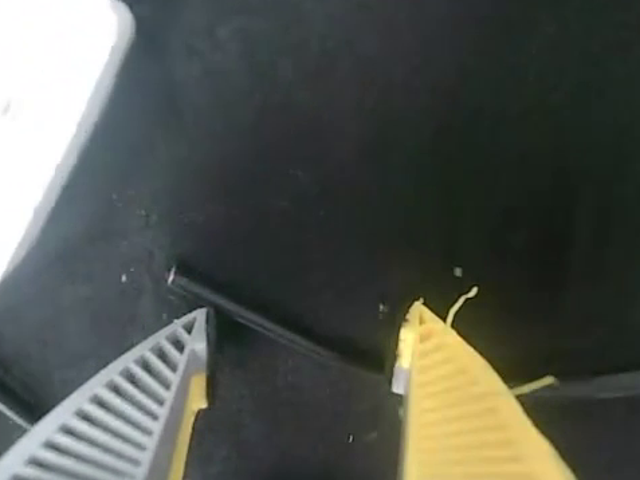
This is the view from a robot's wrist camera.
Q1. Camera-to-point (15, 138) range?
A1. The range from the camera to point (15, 138) is 8.4 cm.

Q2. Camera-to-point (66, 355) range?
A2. The range from the camera to point (66, 355) is 12.2 cm.

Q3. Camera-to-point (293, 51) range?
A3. The range from the camera to point (293, 51) is 10.5 cm.

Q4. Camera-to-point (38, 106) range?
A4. The range from the camera to point (38, 106) is 8.3 cm.

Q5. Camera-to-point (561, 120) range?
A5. The range from the camera to point (561, 120) is 11.4 cm.

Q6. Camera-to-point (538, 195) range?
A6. The range from the camera to point (538, 195) is 11.9 cm.

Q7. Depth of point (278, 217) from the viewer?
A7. The depth of point (278, 217) is 11.5 cm.

